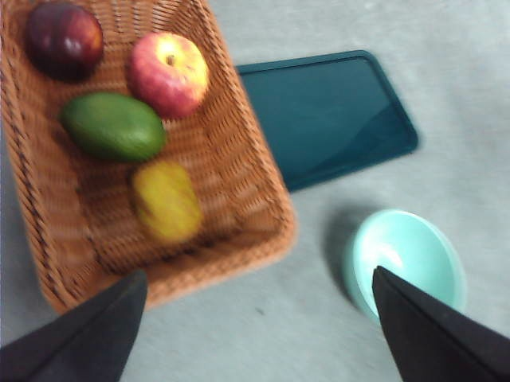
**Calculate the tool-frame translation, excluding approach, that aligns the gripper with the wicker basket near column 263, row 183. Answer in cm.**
Right 0.1 centimeters and down 3.7 centimeters

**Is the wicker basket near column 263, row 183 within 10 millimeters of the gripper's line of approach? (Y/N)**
N

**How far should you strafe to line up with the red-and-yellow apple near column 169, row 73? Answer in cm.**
Left 7.9 centimeters

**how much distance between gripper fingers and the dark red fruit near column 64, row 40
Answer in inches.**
Approximately 11.3 inches

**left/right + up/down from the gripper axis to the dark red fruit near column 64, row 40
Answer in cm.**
Left 16.4 centimeters and up 8.3 centimeters

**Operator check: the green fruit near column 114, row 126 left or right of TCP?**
Left

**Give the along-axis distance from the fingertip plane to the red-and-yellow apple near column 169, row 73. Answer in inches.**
Approximately 8.7 inches

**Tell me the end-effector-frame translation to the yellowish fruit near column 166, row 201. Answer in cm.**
Left 7.7 centimeters, down 3.8 centimeters and forward 16.4 centimeters

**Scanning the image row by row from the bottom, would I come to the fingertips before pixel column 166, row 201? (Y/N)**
Y

